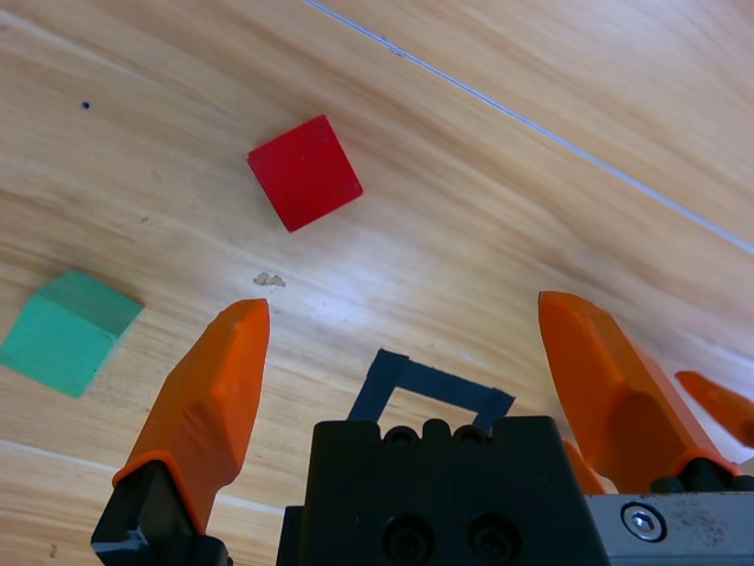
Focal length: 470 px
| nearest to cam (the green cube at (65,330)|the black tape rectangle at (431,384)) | green cube |
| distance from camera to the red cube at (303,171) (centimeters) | 20.8 |
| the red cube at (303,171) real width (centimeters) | 3.9 |
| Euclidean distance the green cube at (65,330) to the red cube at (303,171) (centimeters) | 13.1 |
